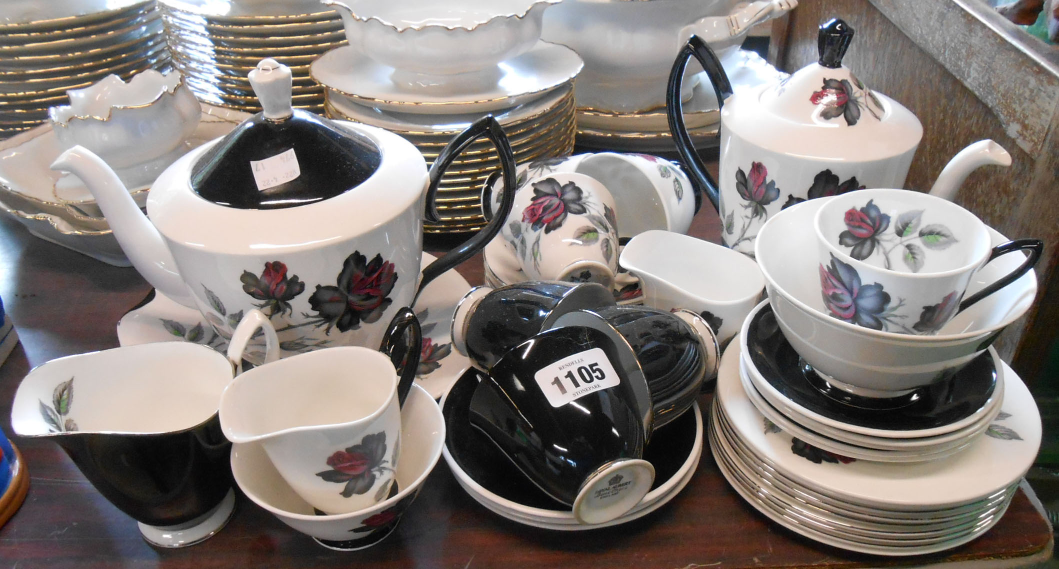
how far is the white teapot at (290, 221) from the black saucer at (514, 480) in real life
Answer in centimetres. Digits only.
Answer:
18.4
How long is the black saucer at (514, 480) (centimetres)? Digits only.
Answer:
13.3
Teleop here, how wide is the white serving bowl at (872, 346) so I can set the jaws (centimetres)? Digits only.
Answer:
11.8
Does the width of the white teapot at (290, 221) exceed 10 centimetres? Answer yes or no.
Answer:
yes
